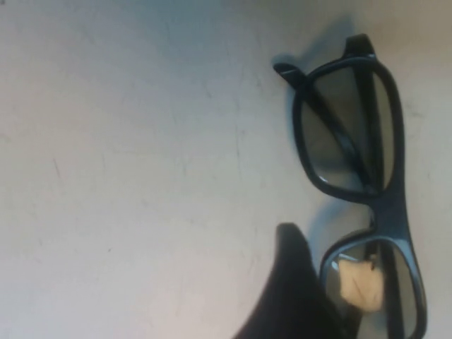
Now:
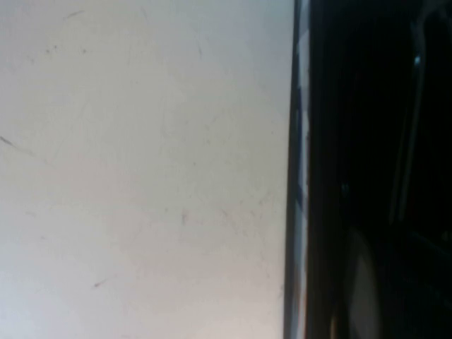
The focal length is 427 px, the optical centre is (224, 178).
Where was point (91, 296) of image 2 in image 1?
out of view
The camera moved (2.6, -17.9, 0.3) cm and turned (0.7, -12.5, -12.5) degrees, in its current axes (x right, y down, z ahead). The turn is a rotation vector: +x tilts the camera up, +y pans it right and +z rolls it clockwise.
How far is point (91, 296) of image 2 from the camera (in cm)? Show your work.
Match in image 1: out of view, so can't triangulate
Estimated depth ≈ 17.4 cm
